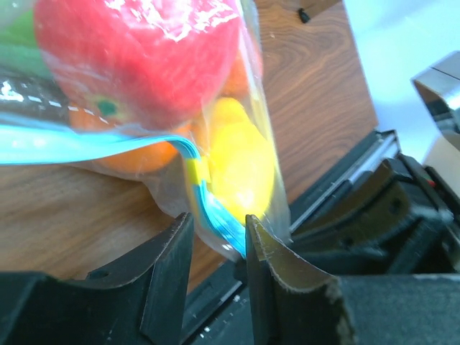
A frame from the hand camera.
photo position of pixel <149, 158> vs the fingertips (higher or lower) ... higher
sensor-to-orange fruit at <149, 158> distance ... 16.3 cm
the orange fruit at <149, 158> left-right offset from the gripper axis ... left: 4.1 cm
